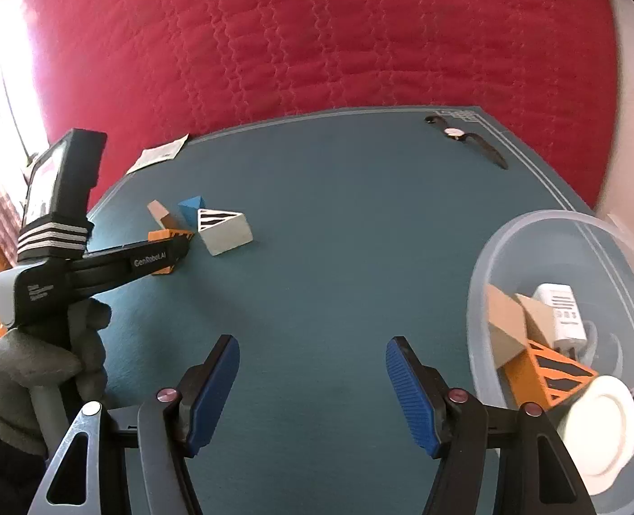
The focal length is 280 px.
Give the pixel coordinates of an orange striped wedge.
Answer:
[549,376]

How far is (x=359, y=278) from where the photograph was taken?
19.3cm

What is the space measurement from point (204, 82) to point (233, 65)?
0.074 meters

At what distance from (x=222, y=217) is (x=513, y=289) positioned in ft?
0.756

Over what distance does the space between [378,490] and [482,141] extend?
0.374 m

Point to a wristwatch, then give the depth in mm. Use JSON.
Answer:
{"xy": [454, 133], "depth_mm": 335}

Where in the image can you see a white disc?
(599,426)

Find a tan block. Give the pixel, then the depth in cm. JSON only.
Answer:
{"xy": [504, 327], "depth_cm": 10.4}

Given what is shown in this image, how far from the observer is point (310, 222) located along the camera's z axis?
0.810 feet

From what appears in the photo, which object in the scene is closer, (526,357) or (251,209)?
(526,357)

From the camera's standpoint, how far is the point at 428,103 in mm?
462

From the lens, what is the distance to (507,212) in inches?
8.51

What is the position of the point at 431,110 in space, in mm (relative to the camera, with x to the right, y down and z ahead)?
(214, -277, 439)

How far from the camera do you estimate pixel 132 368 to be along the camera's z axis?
6.43 inches

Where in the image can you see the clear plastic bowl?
[482, 273]

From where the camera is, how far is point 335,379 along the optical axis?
0.144 m

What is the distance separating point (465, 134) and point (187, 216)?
0.365 meters

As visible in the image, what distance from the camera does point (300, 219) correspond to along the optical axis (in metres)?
0.253

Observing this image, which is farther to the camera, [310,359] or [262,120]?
[262,120]

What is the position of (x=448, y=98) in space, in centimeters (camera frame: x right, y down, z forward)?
(26.4, -31.9, 44.6)

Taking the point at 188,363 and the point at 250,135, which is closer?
the point at 188,363

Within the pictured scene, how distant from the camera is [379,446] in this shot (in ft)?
0.369
